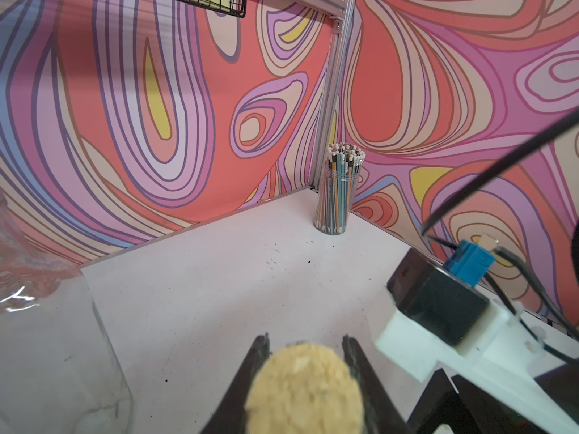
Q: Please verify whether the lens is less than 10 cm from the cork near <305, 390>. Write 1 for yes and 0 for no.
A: 1
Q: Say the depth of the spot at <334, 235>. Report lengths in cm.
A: About 58.0 cm.
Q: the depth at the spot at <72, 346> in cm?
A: About 17.4 cm.
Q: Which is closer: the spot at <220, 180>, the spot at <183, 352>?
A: The spot at <183, 352>.
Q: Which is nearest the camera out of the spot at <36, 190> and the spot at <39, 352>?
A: The spot at <39, 352>.
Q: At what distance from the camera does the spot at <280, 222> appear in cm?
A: About 60.2 cm.
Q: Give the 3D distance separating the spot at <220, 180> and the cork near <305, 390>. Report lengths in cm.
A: About 56.6 cm.
